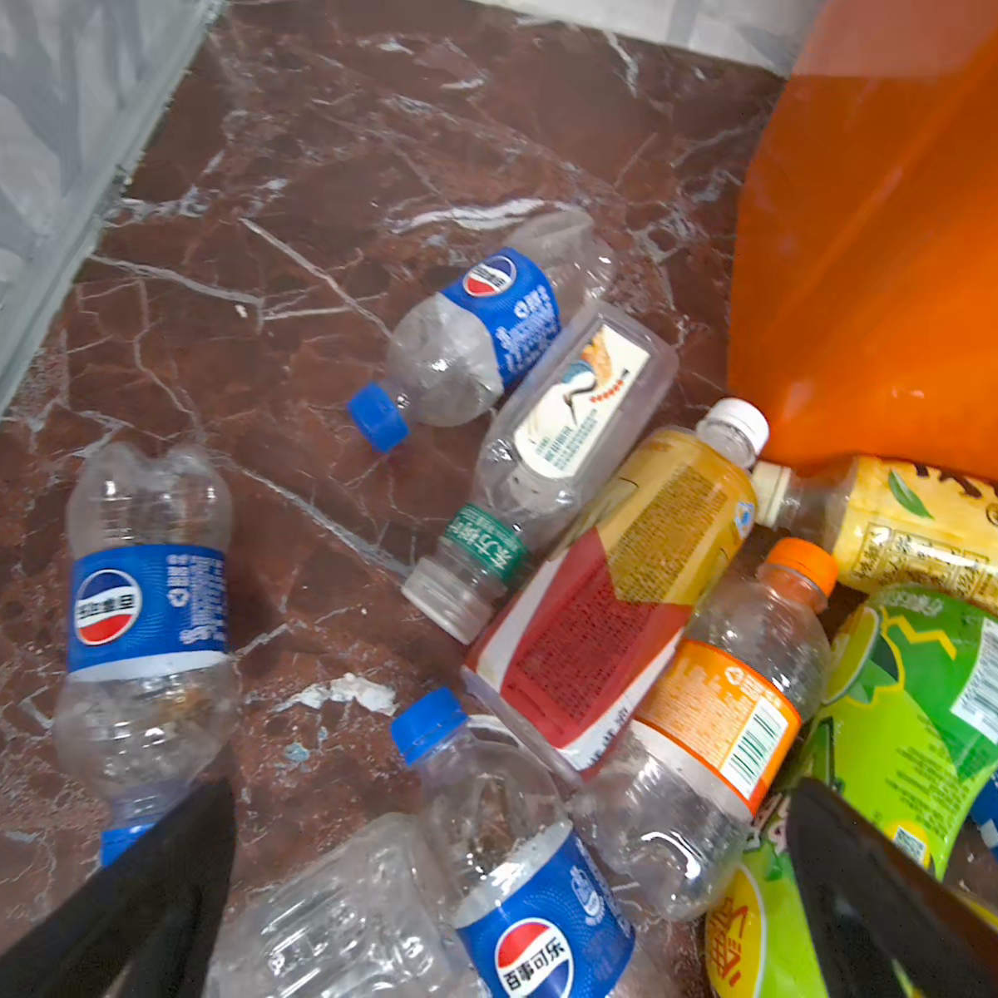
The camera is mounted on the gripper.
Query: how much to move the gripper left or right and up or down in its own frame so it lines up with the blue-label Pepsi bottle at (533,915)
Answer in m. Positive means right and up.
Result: [0.010, -0.121]
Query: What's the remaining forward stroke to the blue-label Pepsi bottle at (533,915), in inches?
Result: 2.0
